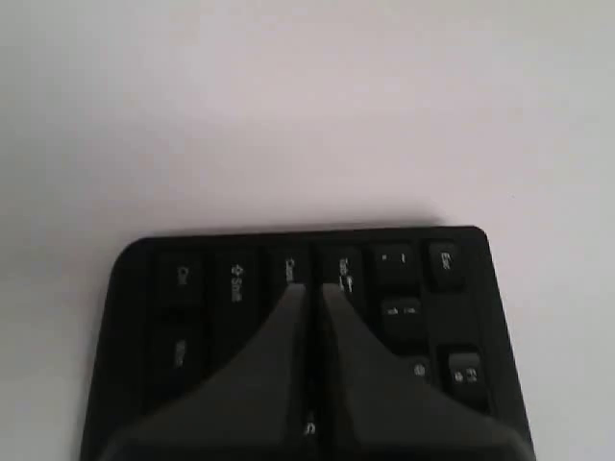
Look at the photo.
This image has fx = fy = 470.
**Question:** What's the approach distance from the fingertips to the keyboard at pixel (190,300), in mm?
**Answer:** 40 millimetres

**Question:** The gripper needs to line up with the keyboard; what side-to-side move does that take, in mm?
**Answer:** 40 millimetres left

